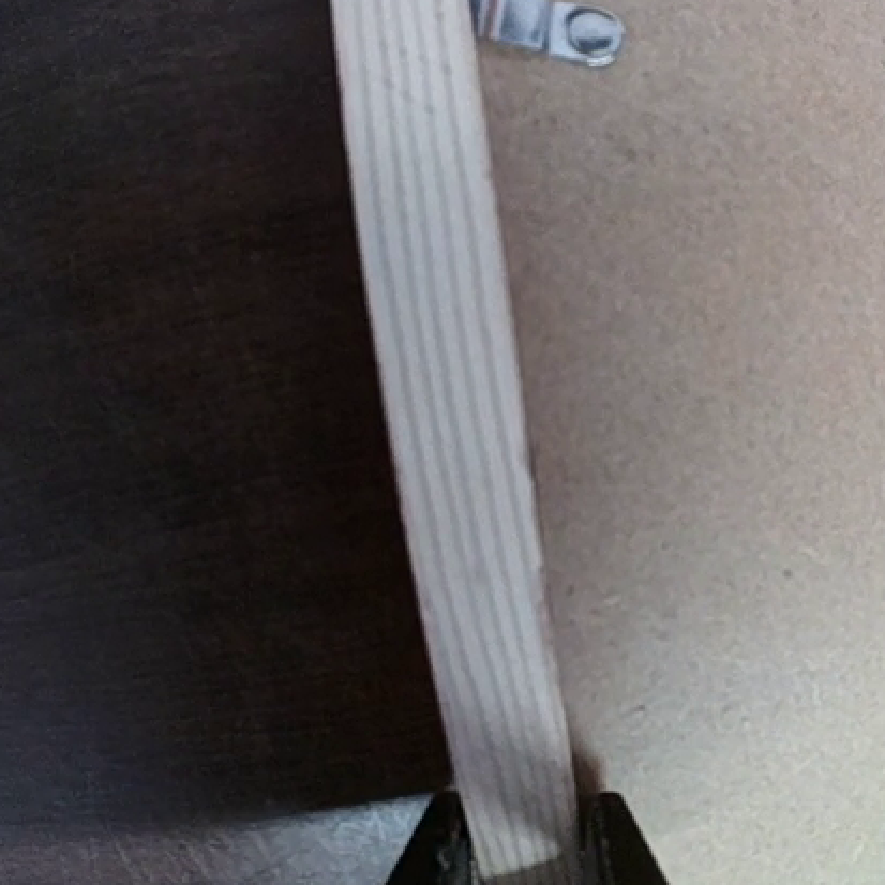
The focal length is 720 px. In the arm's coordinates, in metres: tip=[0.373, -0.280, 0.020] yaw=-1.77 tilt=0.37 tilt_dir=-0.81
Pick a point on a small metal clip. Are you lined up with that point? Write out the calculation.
Small metal clip: pixel (513, 13)
Going straight down, the gripper lands at: (526, 825)
Gap right in the image: about 0.000 m
Gap up in the image: about 0.112 m
Image right, in the arm's axes = (cos(yaw), sin(yaw)) = (cos(-1.77), sin(-1.77)) = (-0.198, -0.980)
Image up, in the arm's axes = (-sin(yaw), cos(yaw)) = (0.980, -0.198)
Move = gap right * image right + gap up * image up = 0.000 * (-0.198, -0.980) + 0.112 * (0.980, -0.198) = (0.110, -0.022) m
New position = tip + move = (0.373, -0.280) + (0.110, -0.022) = (0.483, -0.302) m
Length of the move = sqrt(0.110^2 + (-0.022)^2) = 0.112 m
Lined up (within 0.02 m)? 0.112 >= 0.02, so no
